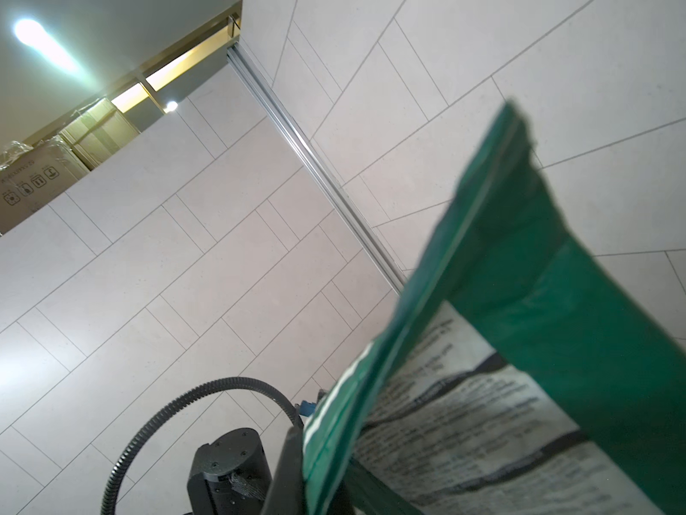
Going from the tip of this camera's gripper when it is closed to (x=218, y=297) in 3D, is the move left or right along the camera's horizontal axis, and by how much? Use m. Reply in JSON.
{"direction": "left", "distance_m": 0.279}

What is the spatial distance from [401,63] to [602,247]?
327mm

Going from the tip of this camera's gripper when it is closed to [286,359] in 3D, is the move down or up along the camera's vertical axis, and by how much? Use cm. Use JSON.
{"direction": "down", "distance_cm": 18.1}

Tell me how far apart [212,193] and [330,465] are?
683mm

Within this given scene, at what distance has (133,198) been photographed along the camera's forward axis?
23.09 inches

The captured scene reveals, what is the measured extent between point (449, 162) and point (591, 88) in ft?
0.562

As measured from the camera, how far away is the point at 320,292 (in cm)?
73.4

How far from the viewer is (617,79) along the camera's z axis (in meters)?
0.289

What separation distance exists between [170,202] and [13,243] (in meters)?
0.300

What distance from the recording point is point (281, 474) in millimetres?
67

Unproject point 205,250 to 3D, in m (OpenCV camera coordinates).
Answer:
(-0.322, -0.013, 0.635)

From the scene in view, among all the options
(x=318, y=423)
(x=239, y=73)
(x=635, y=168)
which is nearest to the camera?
(x=318, y=423)

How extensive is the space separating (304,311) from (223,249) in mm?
242

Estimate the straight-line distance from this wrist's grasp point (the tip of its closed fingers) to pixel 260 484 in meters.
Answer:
0.219

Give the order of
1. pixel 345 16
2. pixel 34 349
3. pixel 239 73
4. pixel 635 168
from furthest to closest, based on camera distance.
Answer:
pixel 239 73 → pixel 34 349 → pixel 345 16 → pixel 635 168

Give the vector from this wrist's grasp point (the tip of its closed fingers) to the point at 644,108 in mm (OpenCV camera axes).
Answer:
(266, -173, 200)

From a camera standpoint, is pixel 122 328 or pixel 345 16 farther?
pixel 122 328

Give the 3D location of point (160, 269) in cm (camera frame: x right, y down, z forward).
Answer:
(-40.8, 2.5, 59.5)

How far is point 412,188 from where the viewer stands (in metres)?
0.553

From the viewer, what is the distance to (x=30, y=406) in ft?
1.573

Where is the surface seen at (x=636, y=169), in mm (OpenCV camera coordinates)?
(276, -77, 319)

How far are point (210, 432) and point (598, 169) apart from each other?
0.773 m

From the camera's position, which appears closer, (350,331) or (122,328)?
(122,328)

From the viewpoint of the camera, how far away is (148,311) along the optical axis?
1.896 feet

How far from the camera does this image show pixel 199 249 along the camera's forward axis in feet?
2.068

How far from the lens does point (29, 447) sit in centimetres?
47.2

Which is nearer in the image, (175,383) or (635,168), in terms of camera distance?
(635,168)
